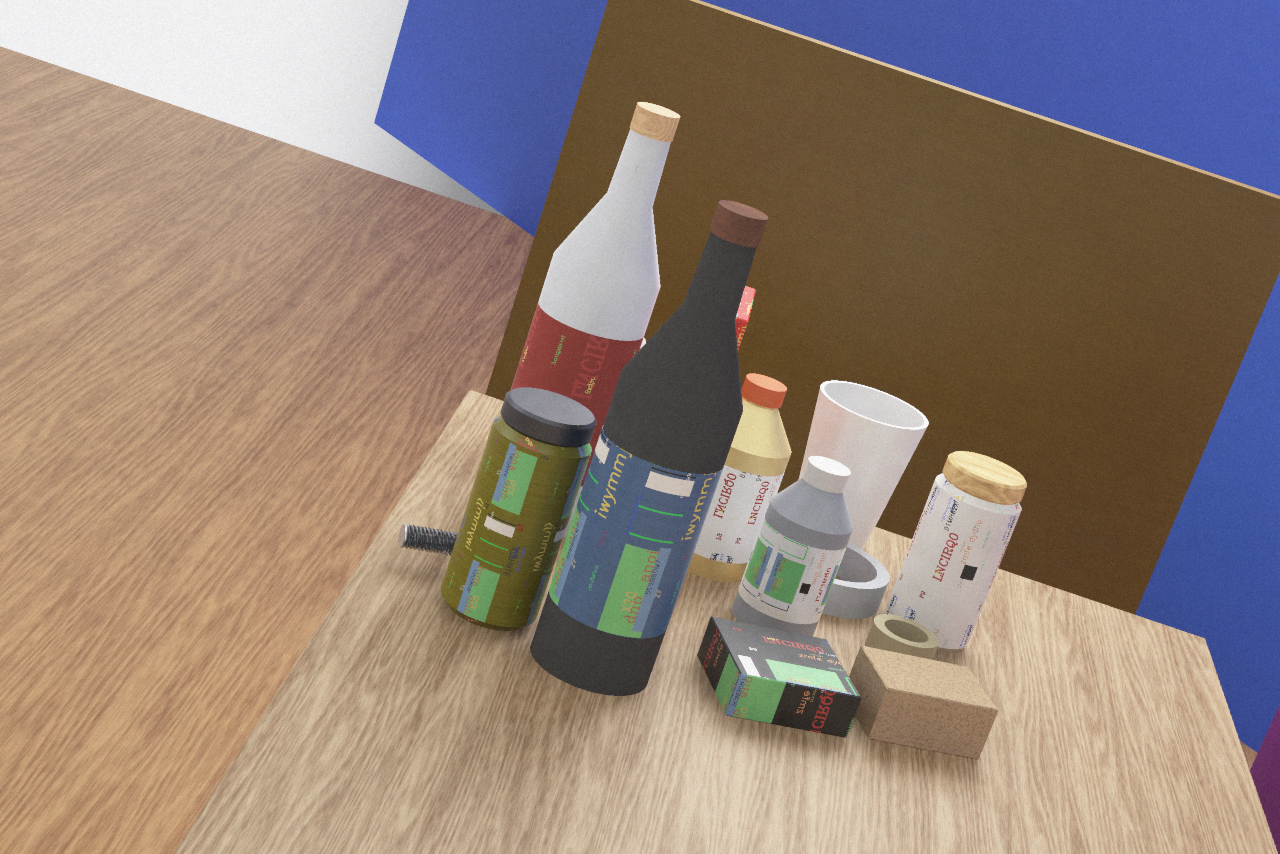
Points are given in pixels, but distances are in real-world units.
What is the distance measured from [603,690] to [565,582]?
0.228 feet

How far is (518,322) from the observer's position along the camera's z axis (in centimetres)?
210.9

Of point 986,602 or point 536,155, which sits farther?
point 536,155

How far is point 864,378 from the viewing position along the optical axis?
6.855ft

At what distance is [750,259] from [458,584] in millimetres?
276

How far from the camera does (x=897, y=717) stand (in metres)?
1.434

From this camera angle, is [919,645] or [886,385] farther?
[886,385]

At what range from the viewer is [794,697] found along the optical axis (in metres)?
1.408

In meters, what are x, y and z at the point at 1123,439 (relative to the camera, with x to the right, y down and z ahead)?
(0.440, 0.011, 2.080)

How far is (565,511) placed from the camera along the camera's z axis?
4.581 feet

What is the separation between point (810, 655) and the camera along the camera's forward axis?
1.453 metres

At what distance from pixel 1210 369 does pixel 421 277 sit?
3533mm

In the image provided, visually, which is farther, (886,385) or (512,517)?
(886,385)

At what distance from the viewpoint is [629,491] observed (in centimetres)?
133.6

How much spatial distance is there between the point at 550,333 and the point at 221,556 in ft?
7.254

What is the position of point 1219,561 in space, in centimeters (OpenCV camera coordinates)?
(110.0, 25.5, 434.2)

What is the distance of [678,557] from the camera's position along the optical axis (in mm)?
1358
